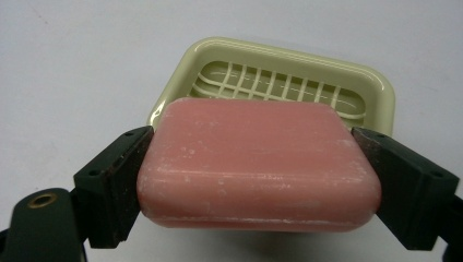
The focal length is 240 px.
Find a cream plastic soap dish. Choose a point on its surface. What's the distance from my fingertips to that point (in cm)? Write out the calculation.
Where the fingertips would meet: at (249, 144), depth ~ 11.2 cm
Cream plastic soap dish: at (228, 68), depth ~ 15.6 cm
Ahead = object depth - fingertip depth = 15.6 - 11.2 = 4.4 cm
Right of the fingertips ~ -1.0 cm
Down from the fingertips ~ -4.8 cm
Distance = sqrt(ahead**2 + right**2 + down**2) = sqrt(4.4**2 + (-1.0)**2 + (-4.8)**2) = 6.6 cm
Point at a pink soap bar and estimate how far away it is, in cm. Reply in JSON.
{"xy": [256, 165], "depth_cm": 6.9}
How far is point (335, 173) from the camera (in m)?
0.068
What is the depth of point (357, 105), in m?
0.139
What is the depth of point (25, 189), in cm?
15.3
